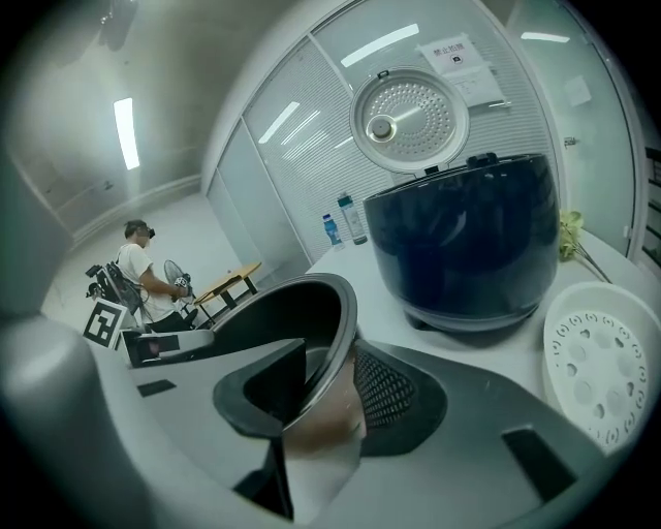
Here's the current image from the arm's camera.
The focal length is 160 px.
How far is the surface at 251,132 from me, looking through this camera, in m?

roughly 1.28 m

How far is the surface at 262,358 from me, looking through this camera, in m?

roughly 0.07 m

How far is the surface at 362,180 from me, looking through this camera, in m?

roughly 1.03 m

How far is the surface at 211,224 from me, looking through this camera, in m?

roughly 2.77 m

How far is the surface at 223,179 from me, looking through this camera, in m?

roughly 1.99 m

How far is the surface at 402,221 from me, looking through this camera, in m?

roughly 0.14 m

